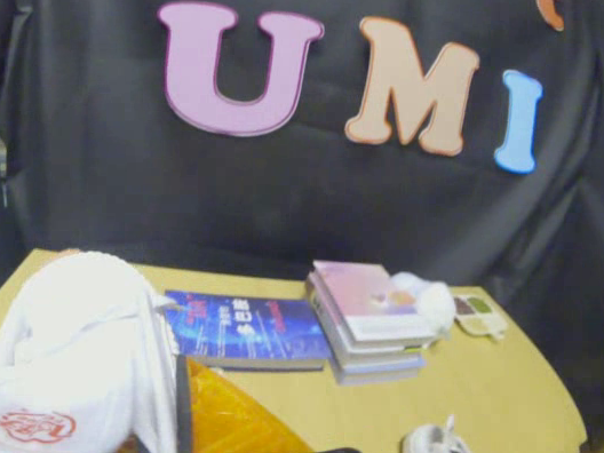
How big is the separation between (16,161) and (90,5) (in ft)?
1.386

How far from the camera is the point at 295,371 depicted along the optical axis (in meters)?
0.545

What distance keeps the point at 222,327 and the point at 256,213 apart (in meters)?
0.353

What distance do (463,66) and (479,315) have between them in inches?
26.44

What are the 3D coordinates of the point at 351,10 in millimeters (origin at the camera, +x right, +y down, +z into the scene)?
(152, -513, 682)

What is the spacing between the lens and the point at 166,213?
776 millimetres

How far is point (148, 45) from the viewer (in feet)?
2.013

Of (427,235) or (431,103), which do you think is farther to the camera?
(427,235)

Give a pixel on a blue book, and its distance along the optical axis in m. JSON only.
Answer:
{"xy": [244, 327], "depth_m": 0.561}

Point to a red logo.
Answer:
(34, 424)

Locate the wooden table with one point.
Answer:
(505, 404)

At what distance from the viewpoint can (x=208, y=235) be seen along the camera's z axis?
825 mm

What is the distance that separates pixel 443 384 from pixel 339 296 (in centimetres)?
28.5

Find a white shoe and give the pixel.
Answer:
[71,364]

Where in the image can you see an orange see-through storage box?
(229, 424)

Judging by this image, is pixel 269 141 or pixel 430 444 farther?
pixel 269 141

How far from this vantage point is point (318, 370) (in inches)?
21.97

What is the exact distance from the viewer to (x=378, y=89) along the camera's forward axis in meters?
0.773

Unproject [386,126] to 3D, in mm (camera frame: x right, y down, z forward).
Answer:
(203, -249, 814)

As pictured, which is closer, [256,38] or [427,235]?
[256,38]

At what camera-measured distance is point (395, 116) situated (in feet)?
2.652

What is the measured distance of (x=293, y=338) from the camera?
573 millimetres
